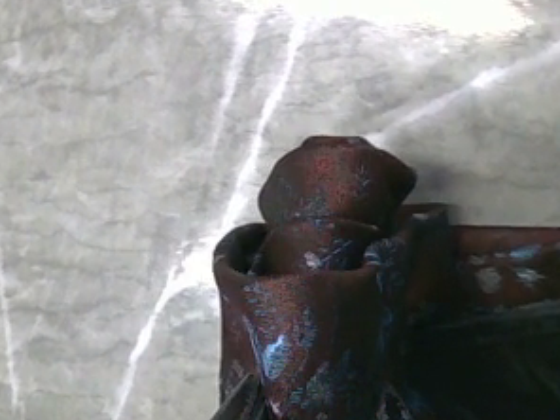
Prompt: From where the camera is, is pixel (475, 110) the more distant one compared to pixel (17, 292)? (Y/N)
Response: N

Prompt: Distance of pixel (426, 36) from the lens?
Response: It's 18.0 centimeters away.

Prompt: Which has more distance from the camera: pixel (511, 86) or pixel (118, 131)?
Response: Pixel (118, 131) is farther.

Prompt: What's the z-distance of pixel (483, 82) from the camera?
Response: 17.7 centimeters, roughly.

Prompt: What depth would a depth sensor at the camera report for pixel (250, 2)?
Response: About 19.5 centimeters from the camera.

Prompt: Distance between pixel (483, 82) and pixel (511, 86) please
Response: I'd say 0.7 centimeters.

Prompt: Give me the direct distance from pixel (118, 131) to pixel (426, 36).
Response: It's about 8.8 centimeters.

